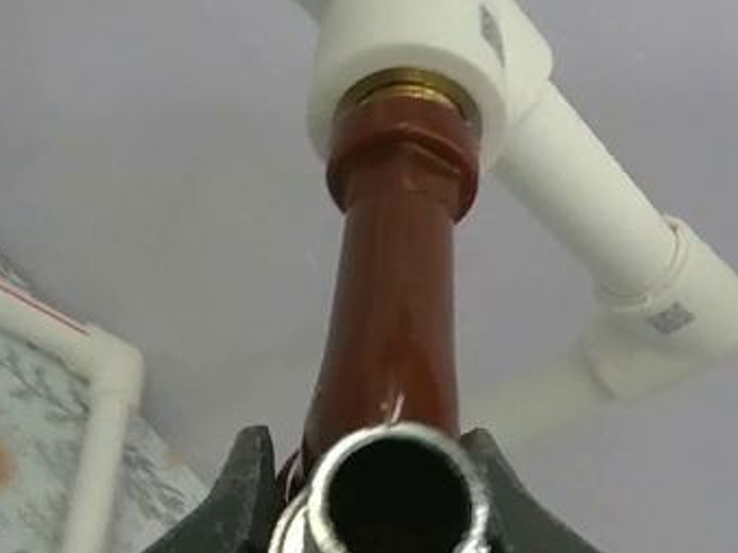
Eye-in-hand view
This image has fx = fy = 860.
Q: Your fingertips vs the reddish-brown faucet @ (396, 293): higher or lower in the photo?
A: In the photo, the fingertips appear lower than the reddish-brown faucet @ (396, 293).
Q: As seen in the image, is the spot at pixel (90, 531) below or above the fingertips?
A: In the image, the spot at pixel (90, 531) is below the fingertips.
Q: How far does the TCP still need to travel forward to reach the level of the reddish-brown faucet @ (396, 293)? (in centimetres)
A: Around 0.9 centimetres to go.
